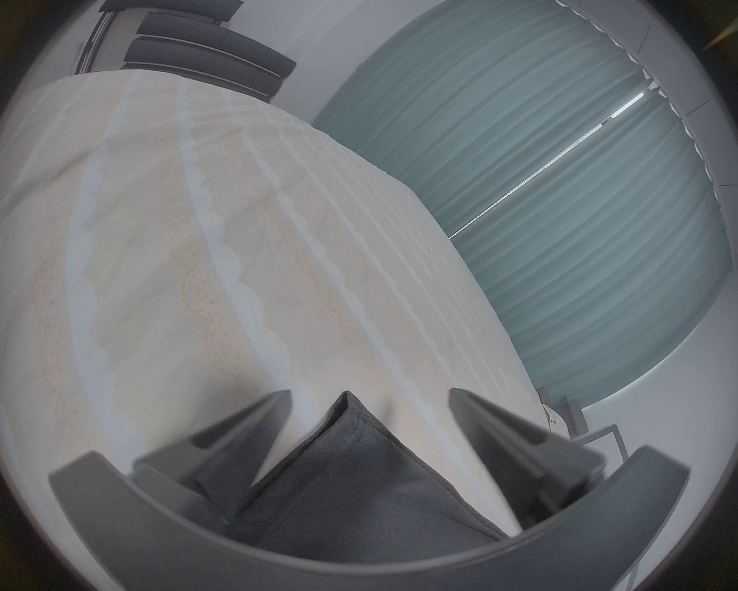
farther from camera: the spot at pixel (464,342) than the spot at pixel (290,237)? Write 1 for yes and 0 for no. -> 1
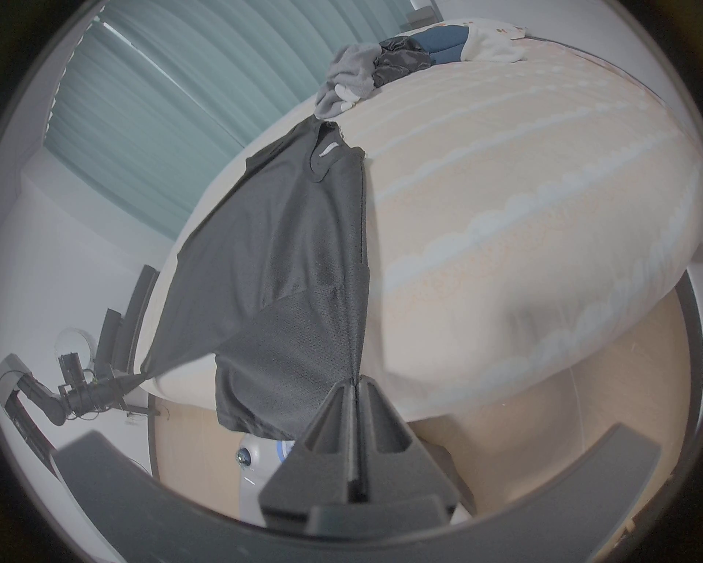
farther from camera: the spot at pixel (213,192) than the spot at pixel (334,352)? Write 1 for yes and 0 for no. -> 1
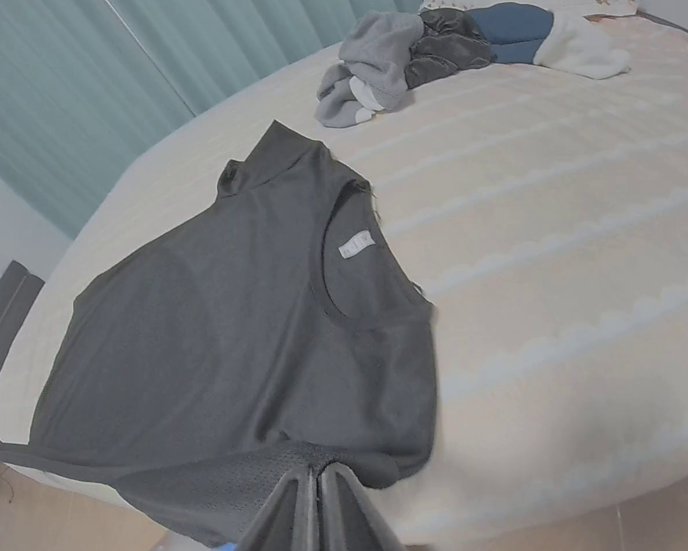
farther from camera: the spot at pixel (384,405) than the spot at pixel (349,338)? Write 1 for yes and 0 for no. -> 0
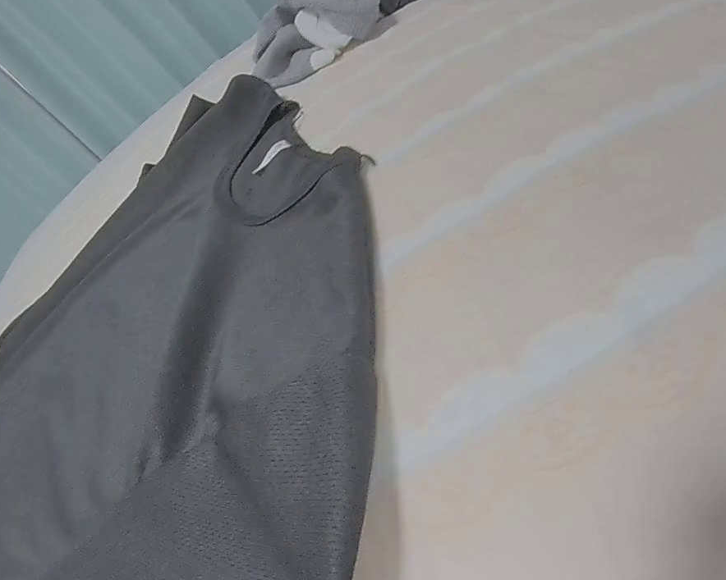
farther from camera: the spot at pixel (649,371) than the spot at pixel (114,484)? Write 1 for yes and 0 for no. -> 0
